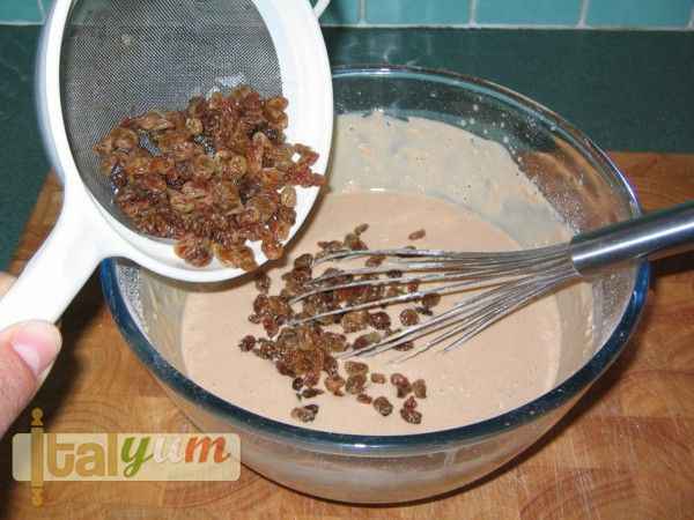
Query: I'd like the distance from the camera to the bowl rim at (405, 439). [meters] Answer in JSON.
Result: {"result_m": 0.47}
